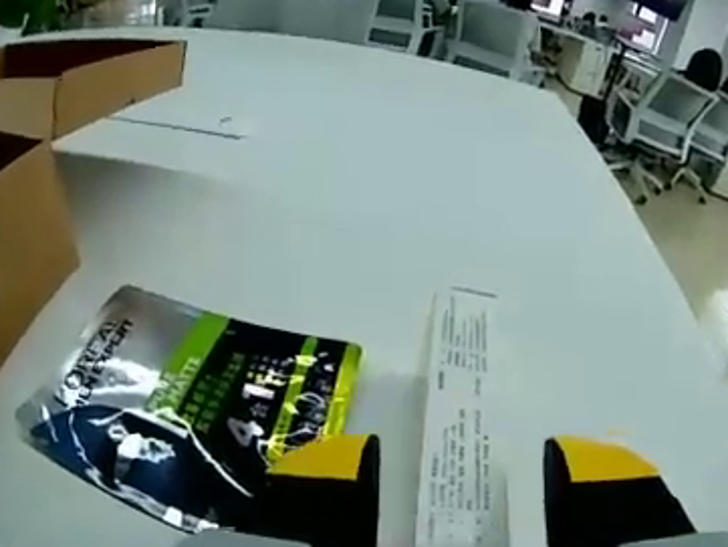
The segment joining the slim white carton at (x=456, y=432) and point (x=491, y=503) has a length of 22mm.
Looking through the camera, the flat foil pouch at (x=208, y=402) is about 186mm away.
A straight line from the flat foil pouch at (x=208, y=402) to point (x=115, y=332) would be 75mm long.
